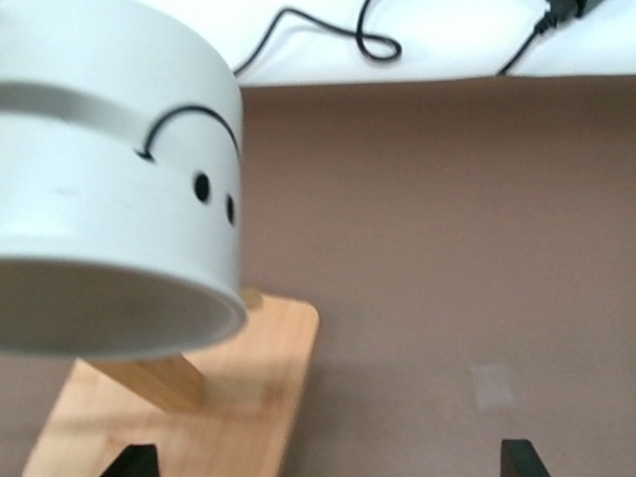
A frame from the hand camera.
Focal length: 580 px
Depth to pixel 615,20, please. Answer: Roughly 54.0 cm from the viewpoint.
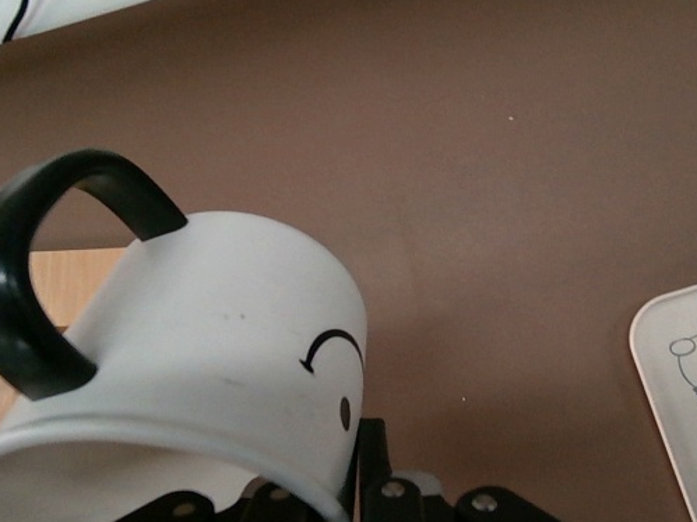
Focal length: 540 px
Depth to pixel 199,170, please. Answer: Roughly 47.0 cm from the viewpoint.
